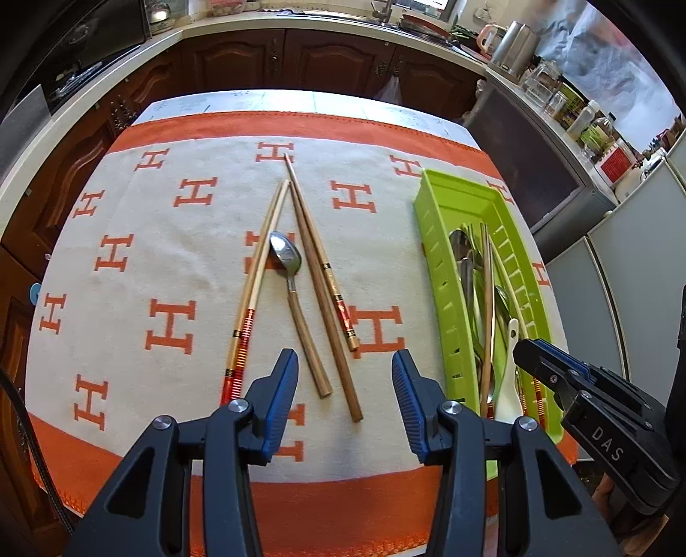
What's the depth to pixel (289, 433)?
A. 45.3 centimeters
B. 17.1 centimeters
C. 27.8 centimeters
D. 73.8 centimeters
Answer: B.
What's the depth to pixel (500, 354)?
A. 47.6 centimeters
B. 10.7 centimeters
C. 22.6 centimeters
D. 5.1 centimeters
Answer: C.
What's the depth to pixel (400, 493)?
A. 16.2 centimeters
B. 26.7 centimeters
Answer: A.
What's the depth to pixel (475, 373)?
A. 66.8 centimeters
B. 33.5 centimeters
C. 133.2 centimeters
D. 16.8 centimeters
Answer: D.
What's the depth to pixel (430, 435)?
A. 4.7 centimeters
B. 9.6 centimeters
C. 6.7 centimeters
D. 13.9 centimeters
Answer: C.
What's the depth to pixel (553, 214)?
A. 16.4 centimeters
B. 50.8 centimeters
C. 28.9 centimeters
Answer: B.
